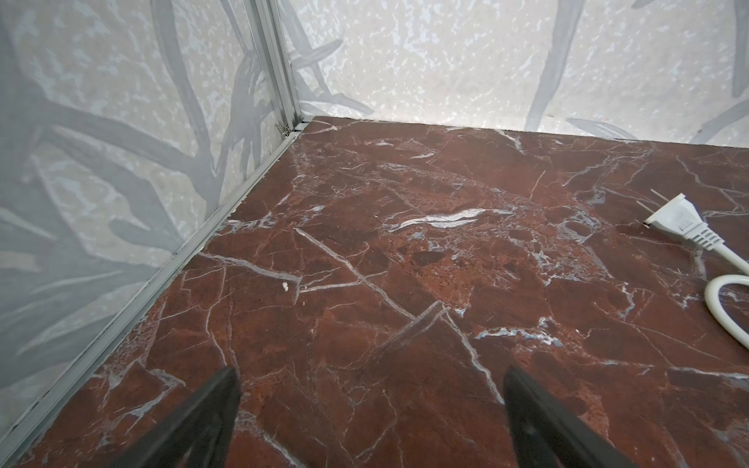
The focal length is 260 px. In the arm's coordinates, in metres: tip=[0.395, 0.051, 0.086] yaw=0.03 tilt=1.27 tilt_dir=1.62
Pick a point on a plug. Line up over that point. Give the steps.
Plug: pixel (677, 218)
Going straight down, the gripper lands at: (378, 436)
Offset right in the image ≈ 0.256 m
Offset up in the image ≈ 0.132 m
Image right, in the arm's axes = (cos(yaw), sin(yaw)) = (cos(0.03), sin(0.03)) = (1.000, 0.030)
Image up, in the arm's axes = (-sin(yaw), cos(yaw)) = (-0.030, 1.000)
Move = offset right * image right + offset up * image up = 0.256 * (1.000, 0.030) + 0.132 * (-0.030, 1.000) = (0.252, 0.140) m
Target = tip + move = (0.395, 0.051) + (0.252, 0.140) = (0.647, 0.191) m
Length of the move = sqrt(0.252^2 + 0.140^2) = 0.288 m
Lined up to begin with (within 0.02 m)? 0.288 >= 0.02, so no
